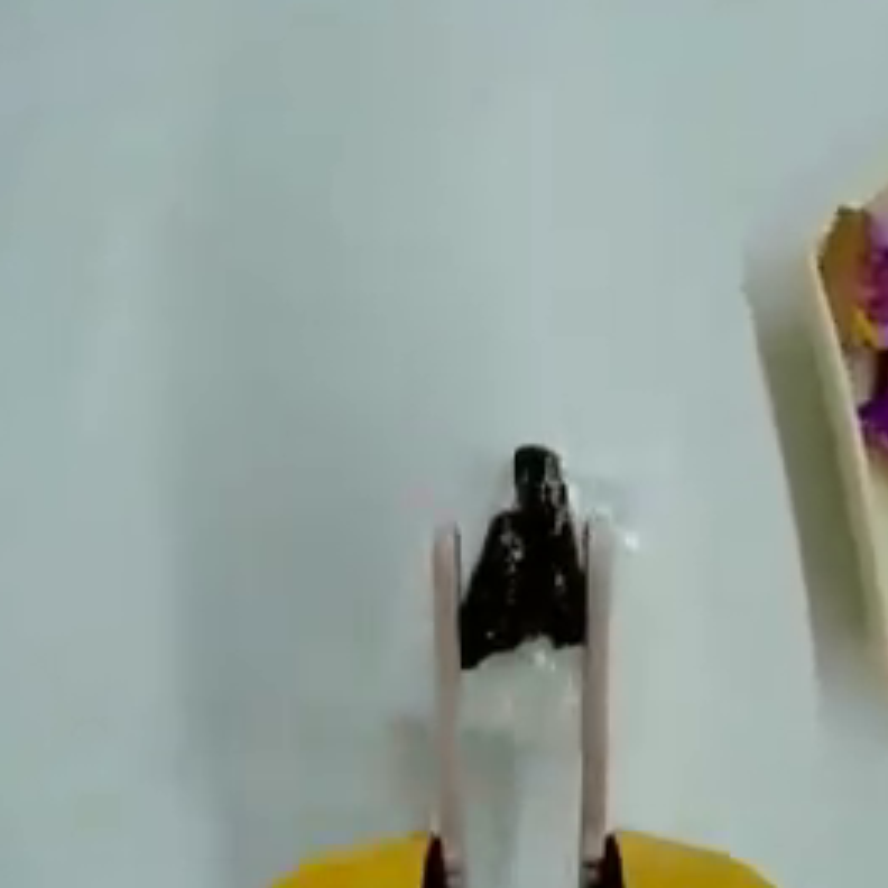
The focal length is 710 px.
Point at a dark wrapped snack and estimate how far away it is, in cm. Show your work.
Position in the image: (523, 576)
Edges: (479, 556), (583, 556)
Apparent span = 583 - 479 = 104 px
True span ≈ 1.9 cm
Depth = focal length · true span / apparent span = 710 · 1.9 / 104 = 13.0 cm
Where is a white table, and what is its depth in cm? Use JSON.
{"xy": [213, 179], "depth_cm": 18.2}
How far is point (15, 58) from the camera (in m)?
0.184
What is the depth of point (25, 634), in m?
0.160
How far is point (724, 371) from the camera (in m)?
0.186
